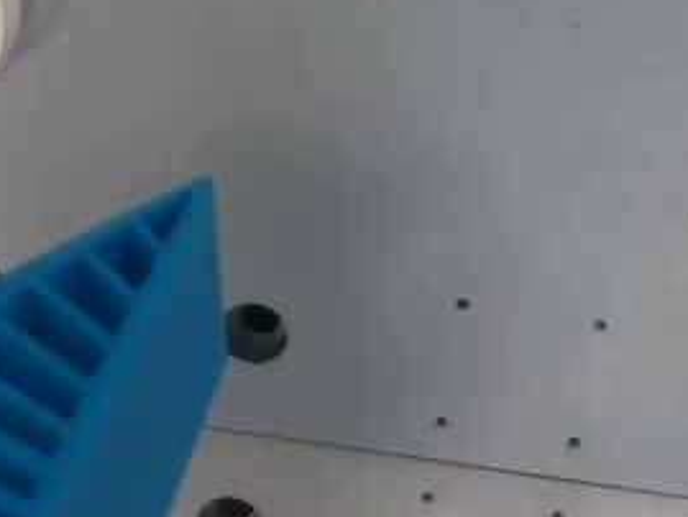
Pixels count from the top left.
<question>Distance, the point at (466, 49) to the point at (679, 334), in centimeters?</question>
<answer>about 9.5 cm</answer>
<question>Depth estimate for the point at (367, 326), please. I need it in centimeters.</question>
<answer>about 40.4 cm</answer>
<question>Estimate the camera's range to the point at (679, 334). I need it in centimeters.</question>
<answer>about 39.5 cm</answer>
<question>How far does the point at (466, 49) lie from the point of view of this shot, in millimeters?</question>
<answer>about 367 mm</answer>
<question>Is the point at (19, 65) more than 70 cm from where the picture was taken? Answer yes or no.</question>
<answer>no</answer>
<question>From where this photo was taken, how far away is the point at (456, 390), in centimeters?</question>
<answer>about 41.0 cm</answer>
